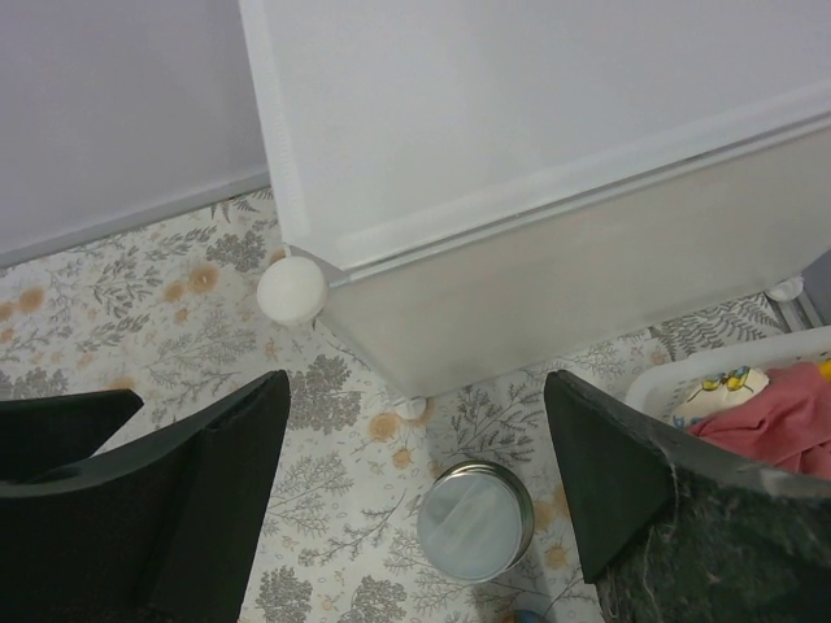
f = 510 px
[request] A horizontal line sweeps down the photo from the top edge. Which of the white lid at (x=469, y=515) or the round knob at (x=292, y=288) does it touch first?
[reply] The round knob.
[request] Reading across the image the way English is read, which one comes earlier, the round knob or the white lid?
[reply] The round knob.
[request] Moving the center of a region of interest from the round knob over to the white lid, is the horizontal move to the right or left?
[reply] Right.
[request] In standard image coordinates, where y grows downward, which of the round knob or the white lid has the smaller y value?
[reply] The round knob.
